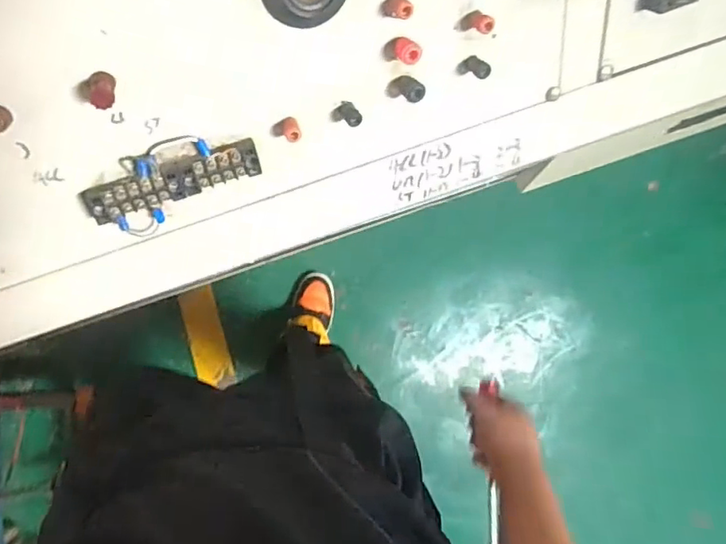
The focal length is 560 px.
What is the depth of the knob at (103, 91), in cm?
33.4
